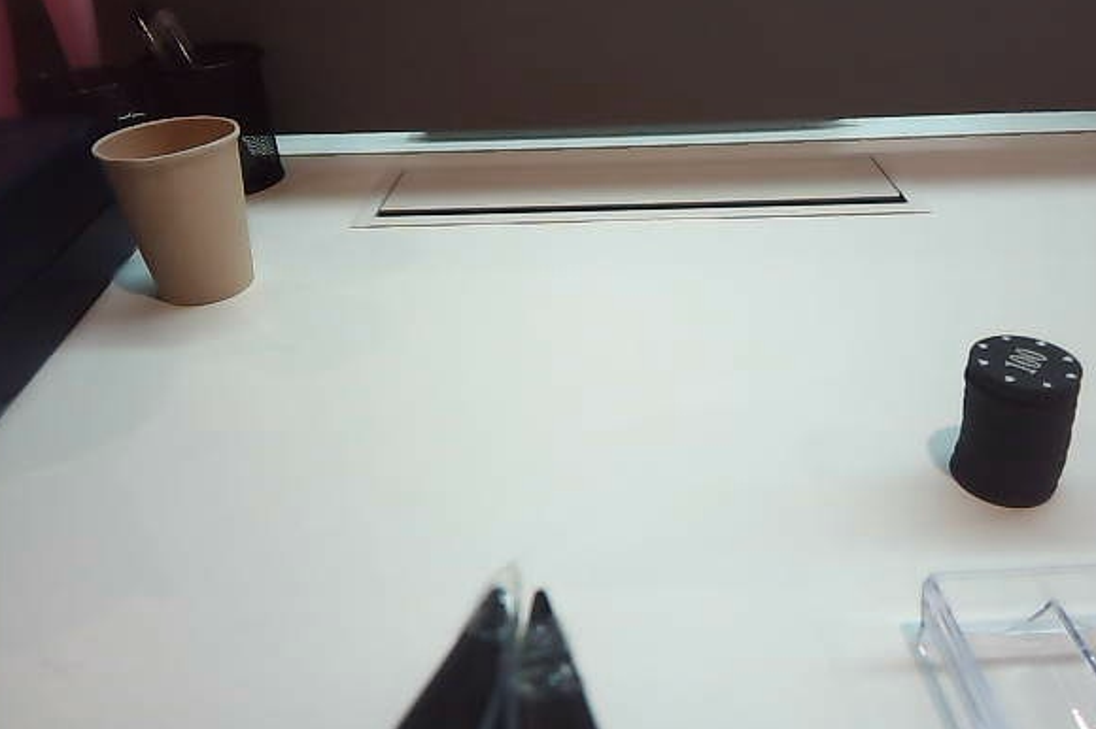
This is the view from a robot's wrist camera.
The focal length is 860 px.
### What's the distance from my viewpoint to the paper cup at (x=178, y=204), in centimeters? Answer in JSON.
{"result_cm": 46.3}

